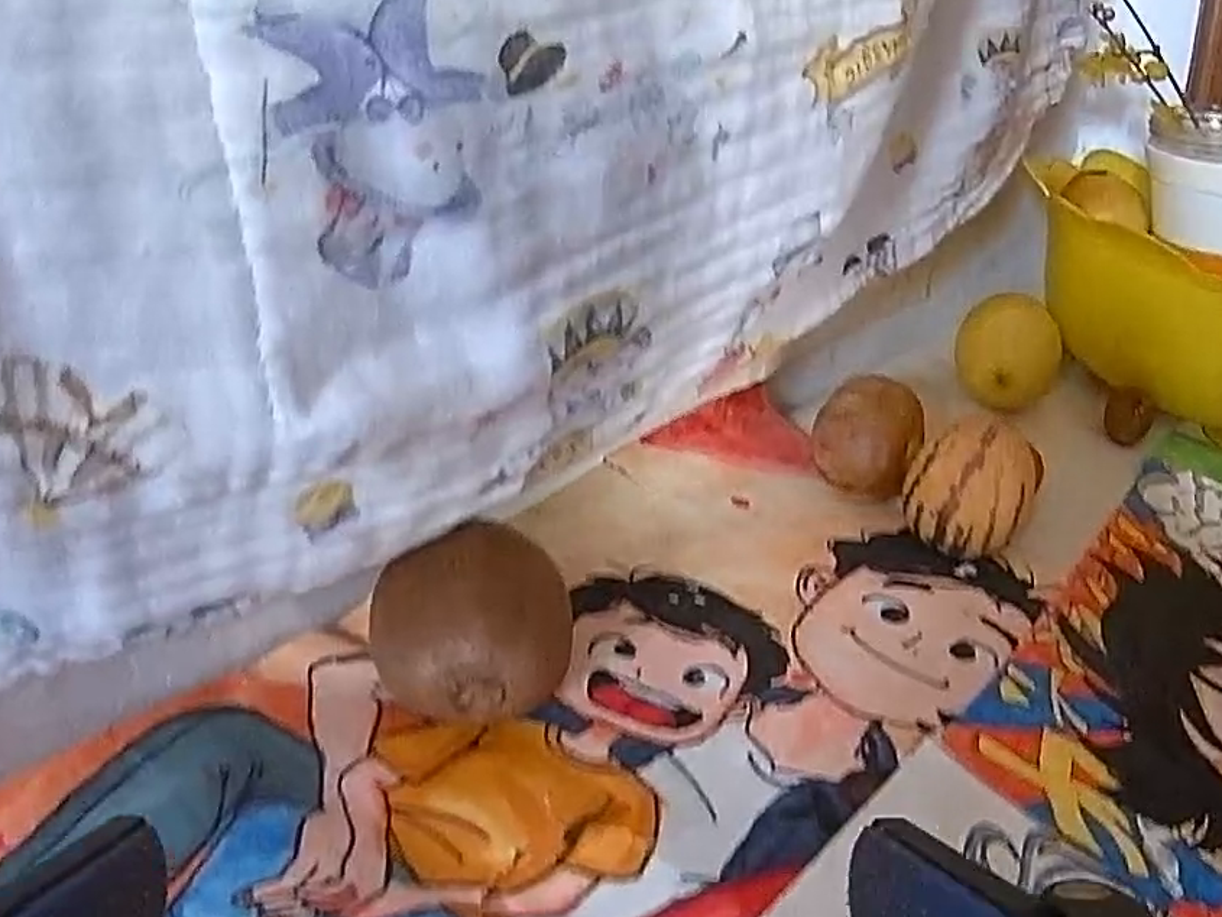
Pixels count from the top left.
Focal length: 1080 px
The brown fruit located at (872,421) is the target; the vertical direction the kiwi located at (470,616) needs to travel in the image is up.
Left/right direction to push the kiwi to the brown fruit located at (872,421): right.
